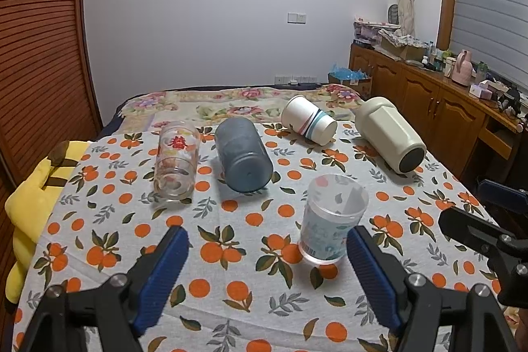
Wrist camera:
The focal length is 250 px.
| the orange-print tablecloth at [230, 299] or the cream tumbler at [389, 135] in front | The orange-print tablecloth. |
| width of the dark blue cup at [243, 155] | 6.1 cm. |
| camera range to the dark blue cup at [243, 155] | 30.2 cm. |
